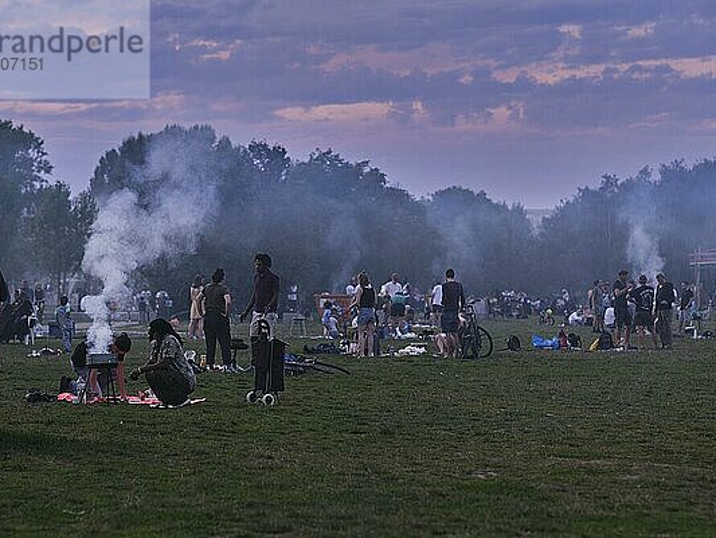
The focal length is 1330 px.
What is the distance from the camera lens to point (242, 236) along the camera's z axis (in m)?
62.3

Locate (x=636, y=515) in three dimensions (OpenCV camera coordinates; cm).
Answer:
(202, 179, 970)

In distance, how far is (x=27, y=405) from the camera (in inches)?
702

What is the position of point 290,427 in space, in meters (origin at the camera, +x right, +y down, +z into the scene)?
(-0.78, 1.84, 15.51)

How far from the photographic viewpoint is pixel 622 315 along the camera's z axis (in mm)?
33537

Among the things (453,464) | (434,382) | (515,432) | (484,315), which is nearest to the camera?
(453,464)

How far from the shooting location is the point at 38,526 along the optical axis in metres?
9.31

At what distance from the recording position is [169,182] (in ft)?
190

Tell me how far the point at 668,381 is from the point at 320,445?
423 inches

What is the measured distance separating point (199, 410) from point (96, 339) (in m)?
8.58

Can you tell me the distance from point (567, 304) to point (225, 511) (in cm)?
6491

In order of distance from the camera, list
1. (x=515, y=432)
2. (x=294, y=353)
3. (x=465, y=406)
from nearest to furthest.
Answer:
(x=515, y=432) → (x=465, y=406) → (x=294, y=353)

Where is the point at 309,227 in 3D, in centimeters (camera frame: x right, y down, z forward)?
(-246, -209, 6786)

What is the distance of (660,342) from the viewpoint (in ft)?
119

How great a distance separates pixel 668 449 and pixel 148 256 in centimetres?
4327

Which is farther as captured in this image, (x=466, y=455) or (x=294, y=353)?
(x=294, y=353)

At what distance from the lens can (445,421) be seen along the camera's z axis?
16241mm

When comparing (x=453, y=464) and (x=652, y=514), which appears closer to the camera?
(x=652, y=514)

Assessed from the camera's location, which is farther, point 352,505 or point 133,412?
point 133,412

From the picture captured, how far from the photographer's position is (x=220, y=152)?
6659cm

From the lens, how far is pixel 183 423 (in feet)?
51.9

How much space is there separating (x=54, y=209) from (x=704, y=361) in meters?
52.9

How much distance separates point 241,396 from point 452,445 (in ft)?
21.4
